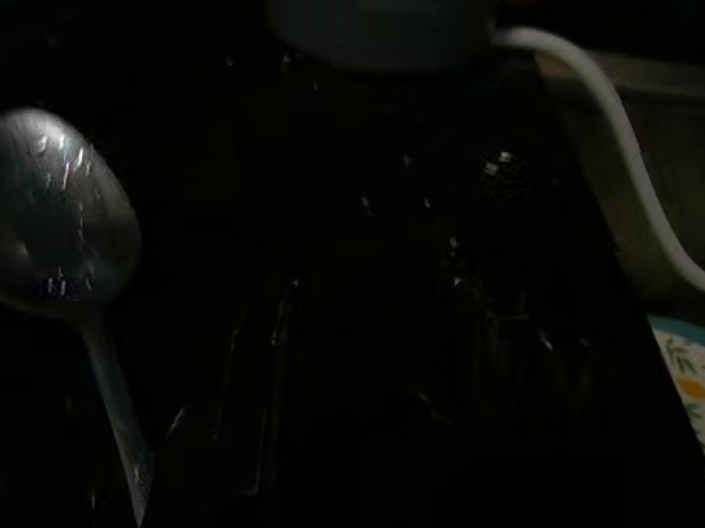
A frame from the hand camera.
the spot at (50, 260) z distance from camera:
158 millimetres
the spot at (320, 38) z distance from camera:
275 millimetres
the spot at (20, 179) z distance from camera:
162 millimetres
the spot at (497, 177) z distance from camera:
235 millimetres
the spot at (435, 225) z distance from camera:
205 millimetres
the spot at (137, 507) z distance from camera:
132 millimetres
